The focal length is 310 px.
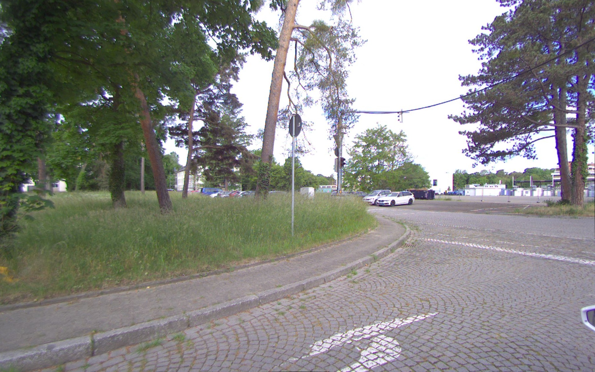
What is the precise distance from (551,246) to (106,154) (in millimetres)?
17672

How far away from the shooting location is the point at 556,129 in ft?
78.0

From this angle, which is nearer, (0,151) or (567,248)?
(0,151)

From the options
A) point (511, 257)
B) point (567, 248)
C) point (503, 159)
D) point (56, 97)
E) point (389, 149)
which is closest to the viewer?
point (56, 97)

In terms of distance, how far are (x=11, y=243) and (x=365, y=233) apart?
28.2ft

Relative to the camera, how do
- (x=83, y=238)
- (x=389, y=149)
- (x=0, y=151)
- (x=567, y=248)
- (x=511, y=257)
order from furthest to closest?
(x=389, y=149) → (x=567, y=248) → (x=511, y=257) → (x=83, y=238) → (x=0, y=151)

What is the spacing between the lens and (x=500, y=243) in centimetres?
876

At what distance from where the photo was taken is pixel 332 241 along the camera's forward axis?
840 centimetres

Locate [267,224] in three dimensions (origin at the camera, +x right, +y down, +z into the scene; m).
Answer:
(-0.83, 0.90, 7.82)

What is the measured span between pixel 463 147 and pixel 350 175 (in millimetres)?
15803

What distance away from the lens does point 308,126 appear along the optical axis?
1624 centimetres

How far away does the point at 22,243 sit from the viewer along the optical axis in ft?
14.4

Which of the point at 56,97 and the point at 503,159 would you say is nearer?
the point at 56,97

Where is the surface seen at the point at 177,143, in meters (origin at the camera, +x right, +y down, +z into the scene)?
(-12.59, -4.39, 31.46)

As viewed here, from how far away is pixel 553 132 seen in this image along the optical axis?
2387cm

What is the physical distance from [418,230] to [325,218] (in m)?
4.90

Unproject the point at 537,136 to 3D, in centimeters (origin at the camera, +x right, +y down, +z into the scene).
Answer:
(2018, -422, 2585)

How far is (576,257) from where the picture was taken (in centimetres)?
702

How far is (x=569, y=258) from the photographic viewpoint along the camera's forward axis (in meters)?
6.80

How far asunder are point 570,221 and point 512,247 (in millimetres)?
9523

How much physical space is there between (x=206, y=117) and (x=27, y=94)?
25696 mm

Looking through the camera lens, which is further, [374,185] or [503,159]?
[374,185]

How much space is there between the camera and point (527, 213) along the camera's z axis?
20.0m
